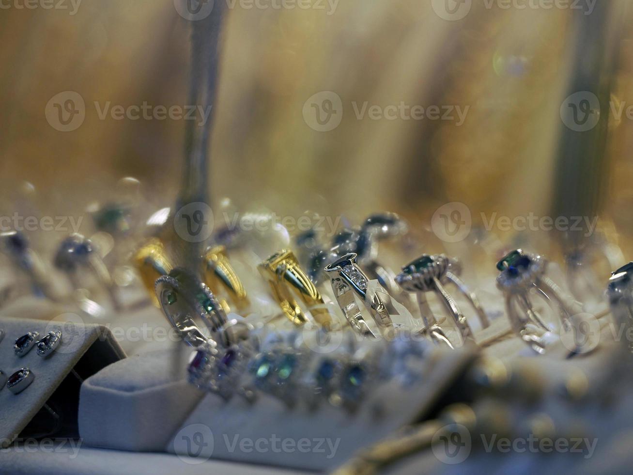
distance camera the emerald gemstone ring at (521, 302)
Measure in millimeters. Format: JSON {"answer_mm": 208}
